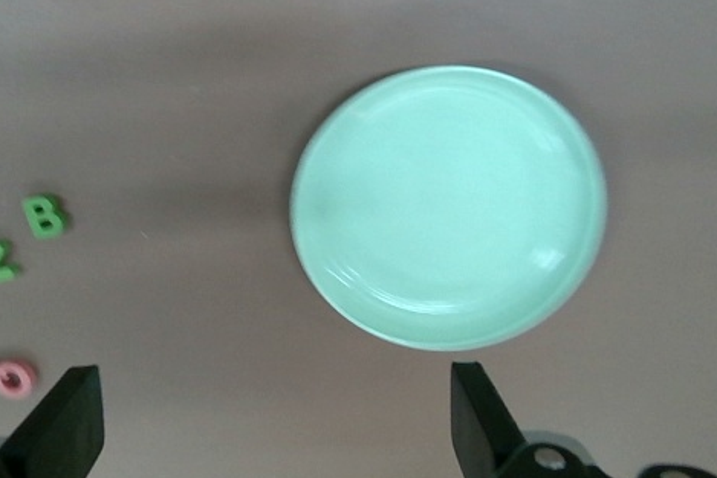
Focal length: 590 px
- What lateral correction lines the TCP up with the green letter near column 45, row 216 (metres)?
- 0.182 metres left
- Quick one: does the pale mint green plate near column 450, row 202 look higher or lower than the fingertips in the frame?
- higher
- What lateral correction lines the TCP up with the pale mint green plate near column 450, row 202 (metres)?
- 0.105 metres right
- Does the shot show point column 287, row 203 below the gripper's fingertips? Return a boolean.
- false
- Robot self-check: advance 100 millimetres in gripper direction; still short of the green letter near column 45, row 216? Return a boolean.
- true
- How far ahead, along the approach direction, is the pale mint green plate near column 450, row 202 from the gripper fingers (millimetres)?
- 240 millimetres
